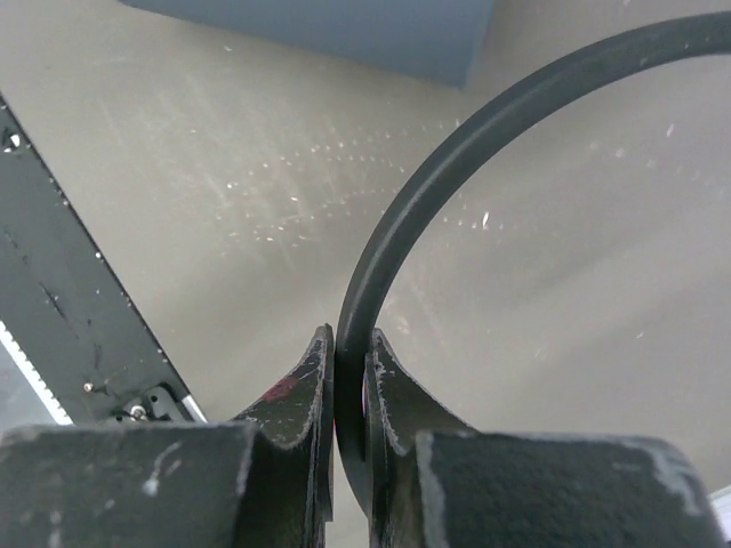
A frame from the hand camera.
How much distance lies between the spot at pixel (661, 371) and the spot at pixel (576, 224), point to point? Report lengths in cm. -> 15.5
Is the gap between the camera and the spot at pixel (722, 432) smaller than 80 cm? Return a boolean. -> true
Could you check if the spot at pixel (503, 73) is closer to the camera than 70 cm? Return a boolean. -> true
